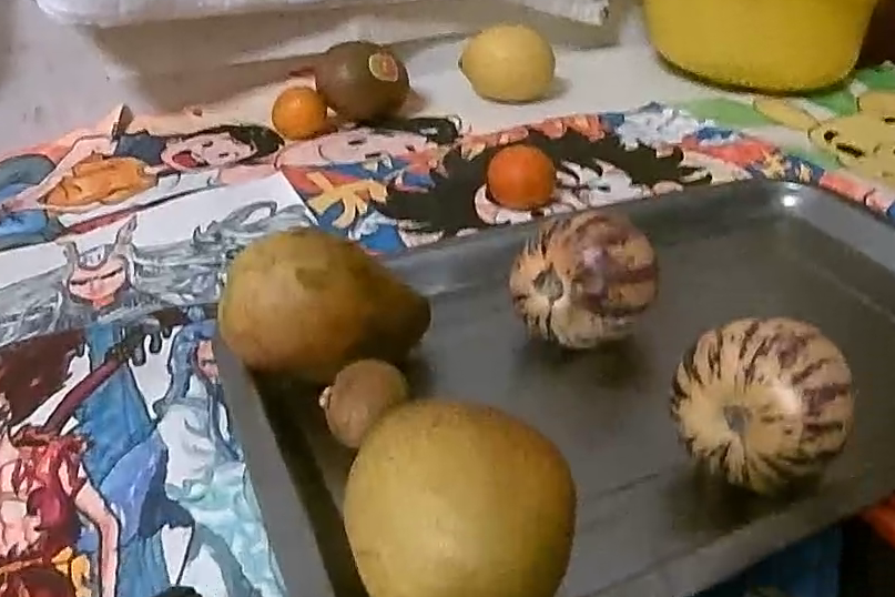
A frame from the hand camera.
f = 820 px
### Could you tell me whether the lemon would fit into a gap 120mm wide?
Yes.

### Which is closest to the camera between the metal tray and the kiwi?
The metal tray.

